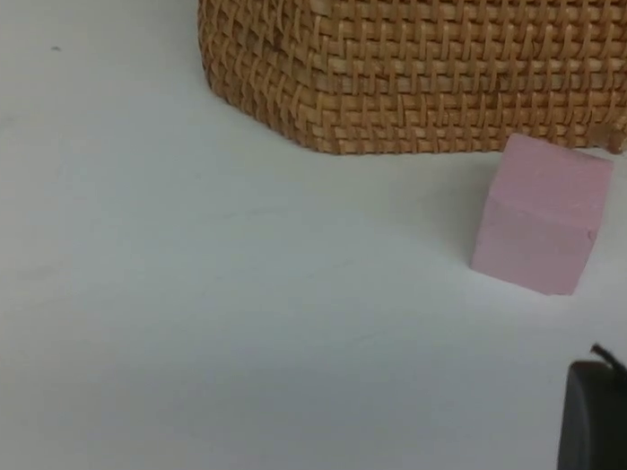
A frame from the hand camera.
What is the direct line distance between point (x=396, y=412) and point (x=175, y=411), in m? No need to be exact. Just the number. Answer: 0.06
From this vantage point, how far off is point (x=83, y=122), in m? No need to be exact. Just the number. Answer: 0.31
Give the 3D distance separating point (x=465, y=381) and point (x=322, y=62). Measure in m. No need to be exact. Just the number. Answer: 0.11
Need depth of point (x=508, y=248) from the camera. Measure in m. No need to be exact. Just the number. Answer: 0.25
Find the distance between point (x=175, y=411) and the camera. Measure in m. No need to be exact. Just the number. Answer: 0.23
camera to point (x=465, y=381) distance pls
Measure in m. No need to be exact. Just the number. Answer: 0.24
